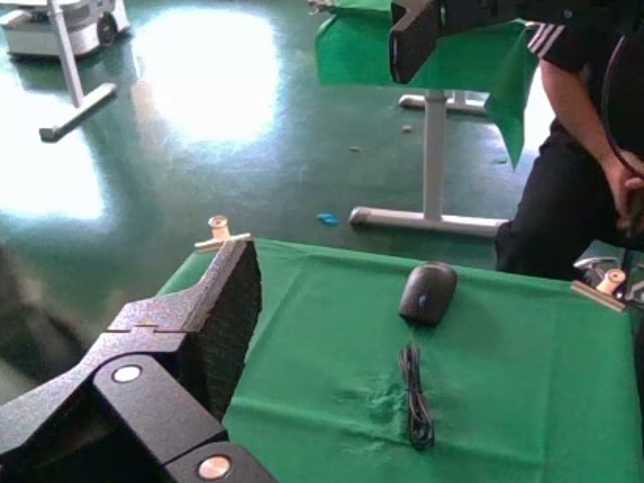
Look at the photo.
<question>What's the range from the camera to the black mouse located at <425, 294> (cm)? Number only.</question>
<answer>83.1</answer>
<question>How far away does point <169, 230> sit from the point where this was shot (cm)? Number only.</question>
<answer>244.2</answer>
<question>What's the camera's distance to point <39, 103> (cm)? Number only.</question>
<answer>332.2</answer>
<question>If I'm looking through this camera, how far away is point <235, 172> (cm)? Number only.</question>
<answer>276.1</answer>
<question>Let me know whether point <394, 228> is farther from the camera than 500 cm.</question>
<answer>No</answer>
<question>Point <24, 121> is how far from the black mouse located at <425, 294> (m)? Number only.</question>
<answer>2.794</answer>
